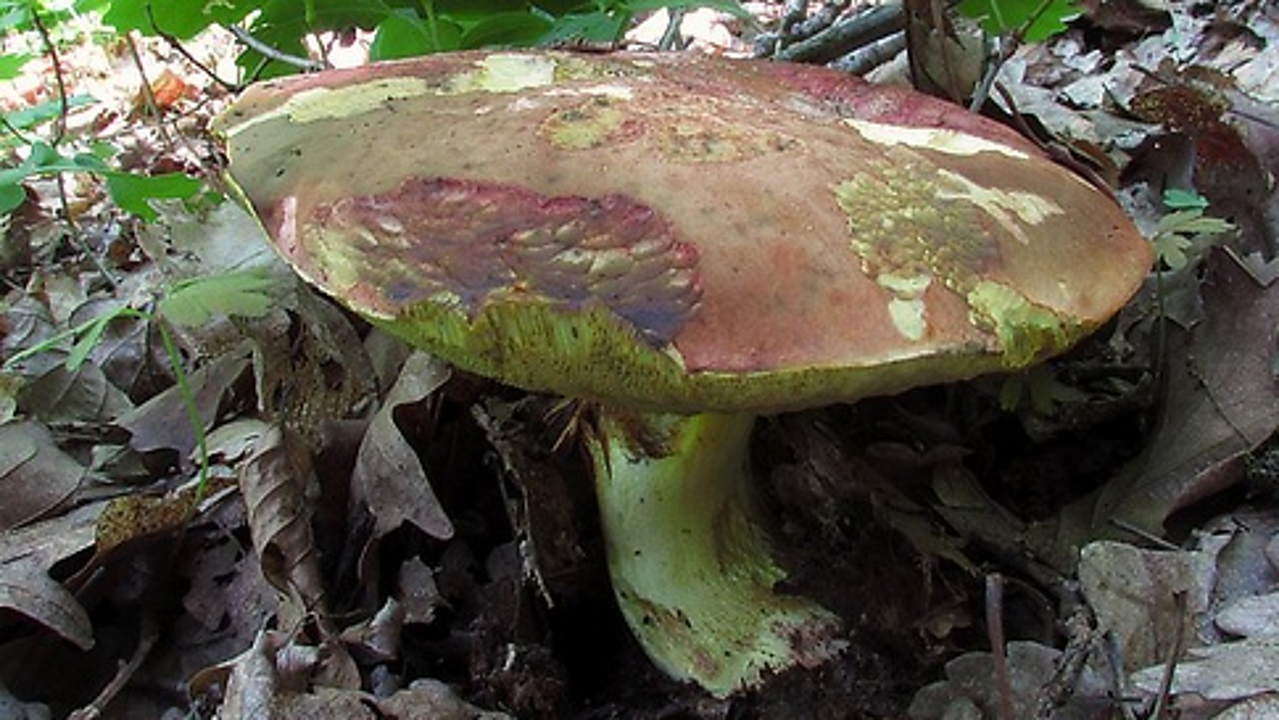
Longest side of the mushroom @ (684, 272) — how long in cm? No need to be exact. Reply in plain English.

Around 15 cm, longest side.

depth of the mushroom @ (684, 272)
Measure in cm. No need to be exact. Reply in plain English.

I'd estimate 25 cm.

